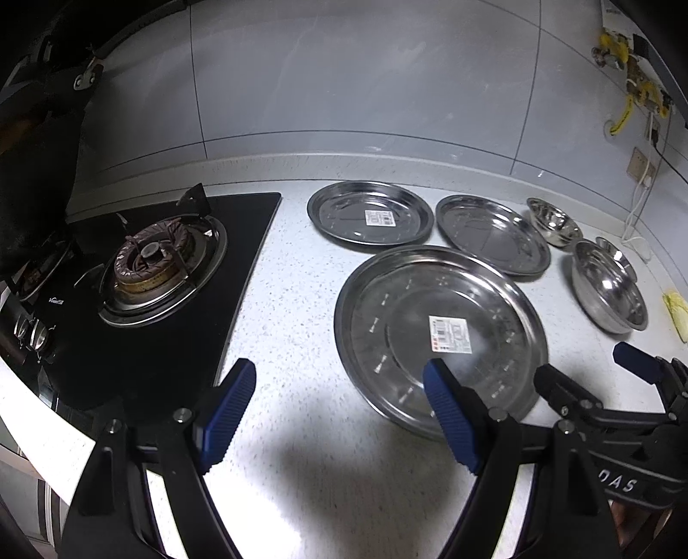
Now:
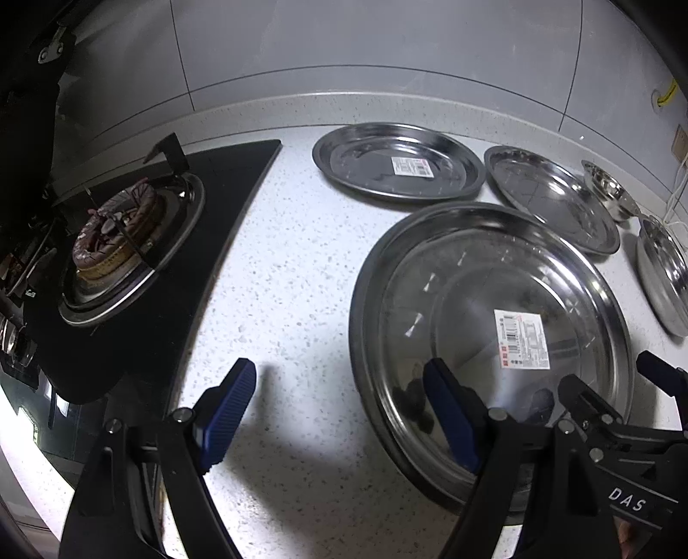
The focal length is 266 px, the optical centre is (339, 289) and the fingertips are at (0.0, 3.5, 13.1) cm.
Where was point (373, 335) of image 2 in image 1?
[347, 331]
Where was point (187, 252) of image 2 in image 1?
[219, 277]
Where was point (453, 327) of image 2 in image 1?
[399, 326]
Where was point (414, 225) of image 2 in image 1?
[375, 263]
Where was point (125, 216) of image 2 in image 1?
[161, 245]
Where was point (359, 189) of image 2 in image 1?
[339, 238]
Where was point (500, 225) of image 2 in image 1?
[439, 260]
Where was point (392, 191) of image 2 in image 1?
[362, 240]
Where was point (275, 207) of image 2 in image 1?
[281, 249]
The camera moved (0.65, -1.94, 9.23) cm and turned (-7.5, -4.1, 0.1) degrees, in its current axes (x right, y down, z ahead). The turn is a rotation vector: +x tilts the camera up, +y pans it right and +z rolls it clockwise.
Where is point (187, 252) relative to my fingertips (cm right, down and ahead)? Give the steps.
Same point in image 1: (219, 277)
Lens distortion: too large to triangulate
Depth by eye ≈ 17.8 cm
Right of the camera ≈ -11.6 cm
Down from the camera ≈ -2.9 cm
From the fingertips = (right, down, depth) − fingertips = (-11.6, -2.9, 17.8) − (0.0, 3.5, 13.1) = (-11.6, -6.4, 4.7) cm
Between the fingers? no
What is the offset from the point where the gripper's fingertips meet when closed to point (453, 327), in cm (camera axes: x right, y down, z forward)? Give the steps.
Same point in image 1: (399, 326)
Lens distortion: small
Corrected for the turn = (399, 326) rotated by (7.5, 4.1, -0.1) degrees = (419, 291)
Shift in y = 291 − 327 = -36 px
Pixels from centre = 291 − 289 = 2 px
Depth = (focal length × move down − pixels from centre × move ahead) ÷ shift = (266 × (-1.94) − 2 × 9.23) ÷ (-36) = (-516.04 − 18.46) ÷ (-36) = -534.5 ÷ (-36) = 14.8 cm
Right of the camera ≈ 6.8 cm
Down from the camera ≈ 2.3 cm
From the fingertips = (right, down, depth) − fingertips = (6.8, 2.3, 14.8) − (0.0, 3.5, 13.1) = (6.8, -1.2, 1.7) cm
Between the fingers? no
